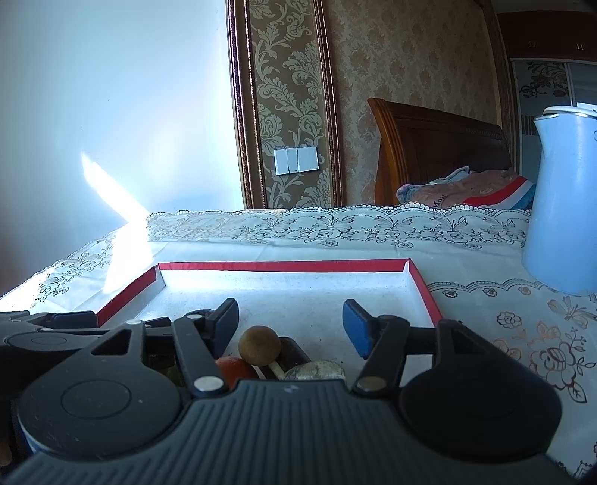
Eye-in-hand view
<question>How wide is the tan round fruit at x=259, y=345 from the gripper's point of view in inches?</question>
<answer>1.1</answer>
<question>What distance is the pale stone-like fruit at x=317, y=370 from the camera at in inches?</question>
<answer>6.4</answer>
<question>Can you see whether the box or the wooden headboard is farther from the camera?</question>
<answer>wooden headboard</answer>
